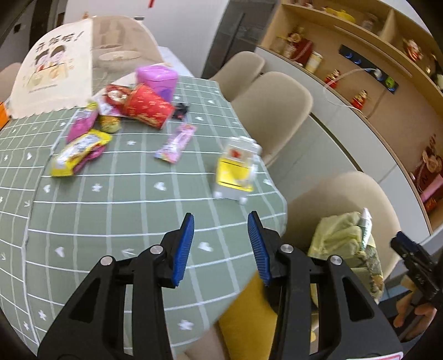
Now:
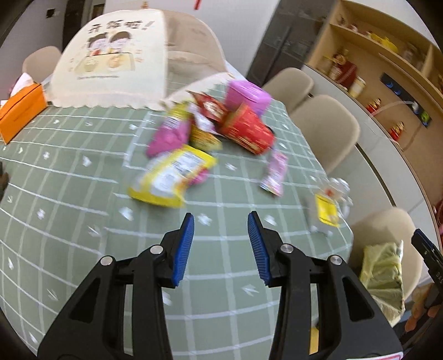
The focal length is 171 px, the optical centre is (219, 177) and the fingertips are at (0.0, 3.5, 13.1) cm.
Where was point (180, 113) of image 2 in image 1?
[93, 105]
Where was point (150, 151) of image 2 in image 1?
[68, 140]
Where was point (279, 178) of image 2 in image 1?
[178, 146]
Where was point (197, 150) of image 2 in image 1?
[100, 132]
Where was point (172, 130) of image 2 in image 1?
[83, 120]
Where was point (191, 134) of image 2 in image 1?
[99, 121]
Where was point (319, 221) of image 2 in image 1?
[220, 185]
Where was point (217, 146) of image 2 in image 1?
[117, 126]
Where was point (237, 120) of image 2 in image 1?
[131, 99]
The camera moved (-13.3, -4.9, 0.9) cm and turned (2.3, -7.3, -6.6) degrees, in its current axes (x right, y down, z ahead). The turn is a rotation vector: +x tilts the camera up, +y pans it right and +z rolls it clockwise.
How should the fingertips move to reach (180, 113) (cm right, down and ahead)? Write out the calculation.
In image 1: (93, 105)
Lens distortion: too large to triangulate
Estimated depth ≈ 27.7 cm
Right of the camera ≈ -6.9 cm
Down from the camera ≈ -11.1 cm
Offset = (right, down, depth) − fingertips = (-6.9, -11.1, 27.7) − (0.0, 3.5, 13.1) = (-6.9, -14.6, 14.6) cm
Between the fingers? no
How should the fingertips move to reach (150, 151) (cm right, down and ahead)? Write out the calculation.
In image 1: (68, 140)
Lens distortion: too large to triangulate
Estimated depth ≈ 23.5 cm
Right of the camera ≈ -10.2 cm
Down from the camera ≈ -3.7 cm
Offset = (right, down, depth) − fingertips = (-10.2, -3.7, 23.5) − (0.0, 3.5, 13.1) = (-10.2, -7.2, 10.4) cm
Between the fingers? no
